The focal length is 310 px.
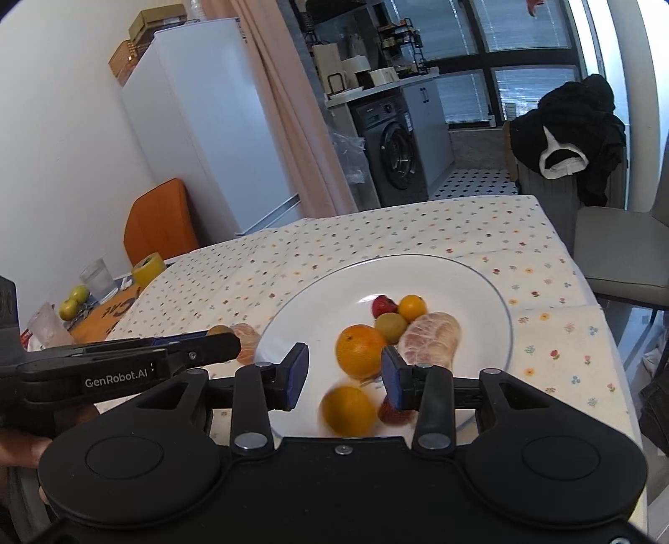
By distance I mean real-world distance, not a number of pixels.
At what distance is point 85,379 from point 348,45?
2.79m

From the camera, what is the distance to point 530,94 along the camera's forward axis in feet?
6.10

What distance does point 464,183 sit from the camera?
88.99 inches

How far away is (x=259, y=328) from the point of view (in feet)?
1.14

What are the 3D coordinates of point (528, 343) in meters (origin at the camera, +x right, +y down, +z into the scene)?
(0.143, 0.052, 0.208)

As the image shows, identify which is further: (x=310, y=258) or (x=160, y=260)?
(x=160, y=260)

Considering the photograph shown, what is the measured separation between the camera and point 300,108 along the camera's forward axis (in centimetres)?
114.3

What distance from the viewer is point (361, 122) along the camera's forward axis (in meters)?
1.52

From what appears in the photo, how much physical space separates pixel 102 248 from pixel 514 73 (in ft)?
9.72

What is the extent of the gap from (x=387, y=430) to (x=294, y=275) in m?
0.27

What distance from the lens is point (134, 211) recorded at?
3.863 feet

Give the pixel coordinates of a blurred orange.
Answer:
[347, 410]

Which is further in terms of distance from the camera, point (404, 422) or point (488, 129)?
point (488, 129)

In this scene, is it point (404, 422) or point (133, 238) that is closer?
point (404, 422)

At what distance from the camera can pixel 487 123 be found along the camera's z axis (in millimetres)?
2201

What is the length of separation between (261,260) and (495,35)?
2.58 m

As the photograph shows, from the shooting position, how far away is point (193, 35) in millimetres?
779

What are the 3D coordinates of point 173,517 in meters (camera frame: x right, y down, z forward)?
(-0.027, 0.038, 0.032)
